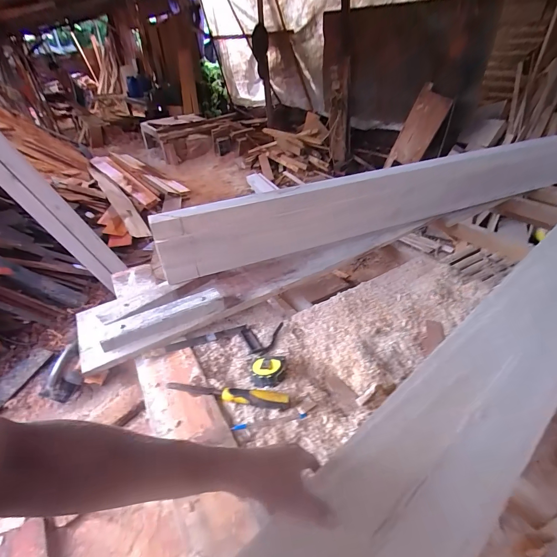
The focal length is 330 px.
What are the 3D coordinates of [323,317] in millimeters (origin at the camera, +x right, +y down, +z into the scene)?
(115, 100, 830)

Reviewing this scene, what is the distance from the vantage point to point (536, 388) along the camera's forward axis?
0.507 meters

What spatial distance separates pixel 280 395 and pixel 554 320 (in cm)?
52.6

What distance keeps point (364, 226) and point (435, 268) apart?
24.5cm

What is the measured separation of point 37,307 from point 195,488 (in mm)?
2285

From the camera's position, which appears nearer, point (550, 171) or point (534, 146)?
point (534, 146)

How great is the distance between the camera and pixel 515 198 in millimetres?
1308

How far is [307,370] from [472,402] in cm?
31.7

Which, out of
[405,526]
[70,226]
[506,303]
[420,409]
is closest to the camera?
[405,526]

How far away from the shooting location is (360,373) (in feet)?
2.220

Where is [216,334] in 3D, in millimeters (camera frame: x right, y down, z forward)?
(-151, 137, 796)

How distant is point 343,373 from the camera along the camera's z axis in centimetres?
68.9

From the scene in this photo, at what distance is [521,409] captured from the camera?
18.92 inches

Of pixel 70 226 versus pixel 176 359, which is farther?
pixel 70 226

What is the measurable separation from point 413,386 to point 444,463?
0.349ft

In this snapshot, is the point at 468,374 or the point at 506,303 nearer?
the point at 468,374

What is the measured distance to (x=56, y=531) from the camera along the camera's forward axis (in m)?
1.165

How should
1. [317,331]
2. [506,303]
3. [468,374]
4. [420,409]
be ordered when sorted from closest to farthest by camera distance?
[420,409] < [468,374] < [506,303] < [317,331]

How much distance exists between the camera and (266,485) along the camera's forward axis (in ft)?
1.211

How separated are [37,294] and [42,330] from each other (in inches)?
10.35

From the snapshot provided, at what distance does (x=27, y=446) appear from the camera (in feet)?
1.027

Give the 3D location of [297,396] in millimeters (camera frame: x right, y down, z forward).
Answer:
(38, 231, 638)

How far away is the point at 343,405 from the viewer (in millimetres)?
629
